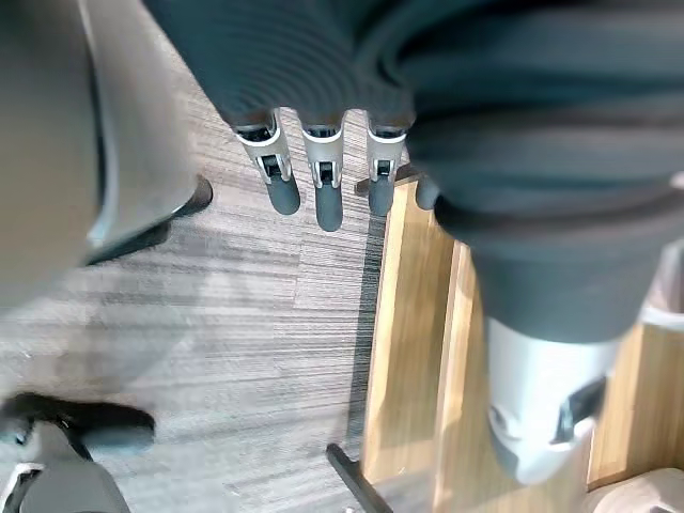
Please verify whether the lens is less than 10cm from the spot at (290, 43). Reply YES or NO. YES
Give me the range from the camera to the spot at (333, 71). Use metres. 0.063m
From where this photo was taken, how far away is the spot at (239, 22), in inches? 2.1in
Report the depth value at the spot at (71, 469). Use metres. 0.299m
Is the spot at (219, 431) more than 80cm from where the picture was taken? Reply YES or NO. NO
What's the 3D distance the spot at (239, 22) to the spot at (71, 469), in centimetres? 41.9cm
